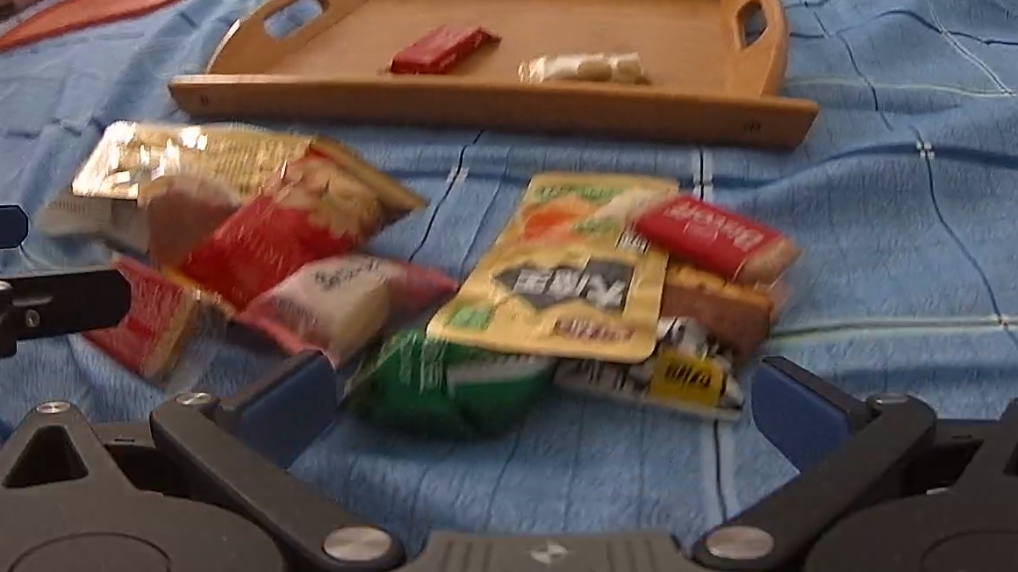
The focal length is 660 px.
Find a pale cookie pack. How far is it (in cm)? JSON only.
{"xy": [584, 70], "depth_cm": 34.1}
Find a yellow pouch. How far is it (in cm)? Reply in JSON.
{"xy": [559, 272], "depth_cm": 21.1}
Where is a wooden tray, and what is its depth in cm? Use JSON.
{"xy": [349, 96], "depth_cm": 34.0}
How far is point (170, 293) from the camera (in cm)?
20.0
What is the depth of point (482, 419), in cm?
16.7
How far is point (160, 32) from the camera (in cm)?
49.1
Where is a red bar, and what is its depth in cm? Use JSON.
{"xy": [442, 49], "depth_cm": 37.7}
